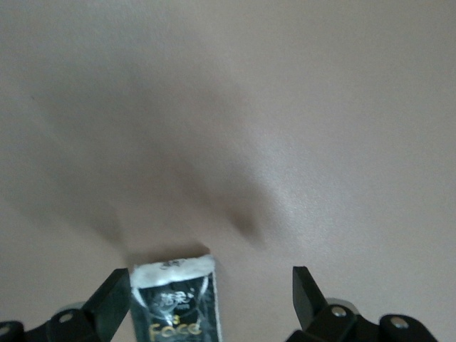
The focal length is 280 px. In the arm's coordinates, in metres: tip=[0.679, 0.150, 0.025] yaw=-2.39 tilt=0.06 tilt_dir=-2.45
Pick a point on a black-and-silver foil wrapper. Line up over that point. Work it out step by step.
Black-and-silver foil wrapper: at (176, 299)
Where the gripper would land: (211, 269)
Error right in the image ~ -0.020 m
Error up in the image ~ -0.016 m
Image right, in the arm's axes = (cos(yaw), sin(yaw)) = (cos(-2.39), sin(-2.39)) = (-0.731, -0.683)
Image up, in the arm's axes = (-sin(yaw), cos(yaw)) = (0.683, -0.731)
Move = error right * image right + error up * image up = -0.020 * (-0.731, -0.683) + (-0.016) * (0.683, -0.731) = (0.004, 0.025) m
Target = tip + move = (0.679, 0.150) + (0.004, 0.025) = (0.683, 0.175) m
Length of the move = sqrt(0.004**2 + 0.025**2) = 0.025 m
Lined up before the move (within 0.02 m)? 0.025 >= 0.02, so no
